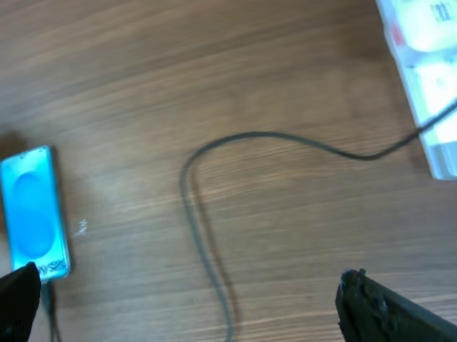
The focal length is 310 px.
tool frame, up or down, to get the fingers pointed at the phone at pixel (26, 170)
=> down
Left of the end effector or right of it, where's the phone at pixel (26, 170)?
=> left
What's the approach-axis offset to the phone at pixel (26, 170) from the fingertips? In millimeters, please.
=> 242
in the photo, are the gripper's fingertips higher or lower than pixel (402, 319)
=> higher
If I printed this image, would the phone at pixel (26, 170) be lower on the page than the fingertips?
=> no
